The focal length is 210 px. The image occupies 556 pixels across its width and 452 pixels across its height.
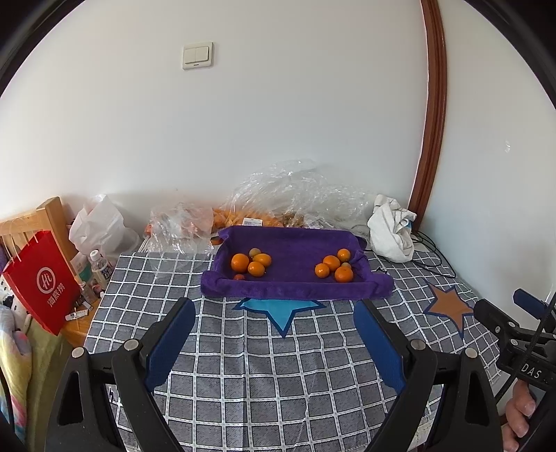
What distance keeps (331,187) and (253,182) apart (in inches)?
9.16

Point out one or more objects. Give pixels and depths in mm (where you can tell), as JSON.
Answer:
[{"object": "purple cloth tray", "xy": [295, 288], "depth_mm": 404}, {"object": "red paper bag", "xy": [41, 281]}]

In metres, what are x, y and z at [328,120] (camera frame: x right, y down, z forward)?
(0.163, -0.364, 0.556)

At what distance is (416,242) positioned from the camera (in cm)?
62.0

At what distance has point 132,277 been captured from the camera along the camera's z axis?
417 mm

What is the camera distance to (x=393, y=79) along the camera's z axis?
473 millimetres

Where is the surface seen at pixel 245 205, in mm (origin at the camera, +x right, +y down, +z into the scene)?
(-86, -105, 619)

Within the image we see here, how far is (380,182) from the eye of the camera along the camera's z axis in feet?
2.243

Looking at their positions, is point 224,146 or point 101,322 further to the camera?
point 224,146

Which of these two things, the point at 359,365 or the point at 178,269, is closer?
the point at 359,365

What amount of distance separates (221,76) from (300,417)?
765mm

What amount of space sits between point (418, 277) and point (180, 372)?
0.571 metres

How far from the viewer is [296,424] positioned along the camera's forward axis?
0.703ft

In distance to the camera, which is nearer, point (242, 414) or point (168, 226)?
point (242, 414)

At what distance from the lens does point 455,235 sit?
0.534 metres

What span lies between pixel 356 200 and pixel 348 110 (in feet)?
0.937

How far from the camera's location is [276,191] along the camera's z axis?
0.626 m

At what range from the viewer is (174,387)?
0.795ft
